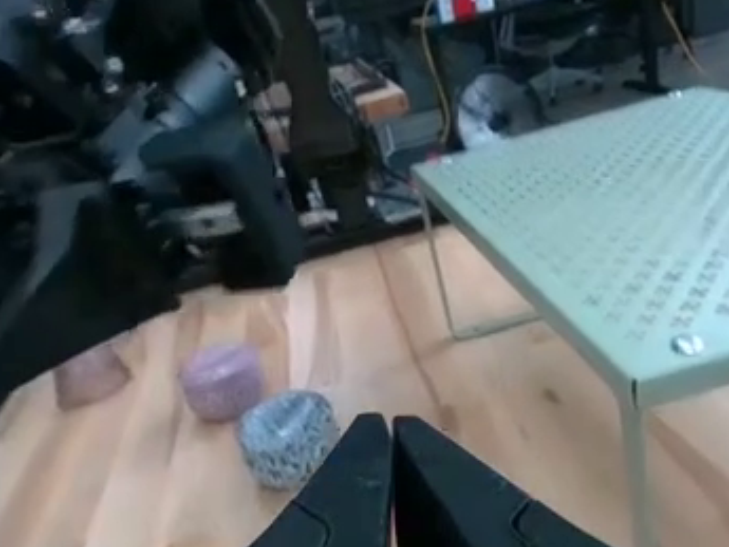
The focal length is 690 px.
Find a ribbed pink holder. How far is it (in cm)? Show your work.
Location: (94, 372)
Edge pixels: (55, 395), (121, 361)
Apparent span = √((121 − 55)² + (395 − 361)²) = 74 px
Physical span ≈ 6.2 cm
Distance = focal length × physical span ÷ apparent span = 690 × 6.2 ÷ 74 = 57.8 cm
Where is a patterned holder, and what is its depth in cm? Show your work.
Location: (286, 429)
Edge pixels: (252, 471), (324, 399)
Apparent span = √((324 − 252)² + (471 − 399)²) = 102 px
Physical span ≈ 6.0 cm
Distance = focal length × physical span ÷ apparent span = 690 × 6.0 ÷ 102 = 40.6 cm
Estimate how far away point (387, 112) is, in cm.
167.4
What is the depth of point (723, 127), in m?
0.39
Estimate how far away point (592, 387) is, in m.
0.43
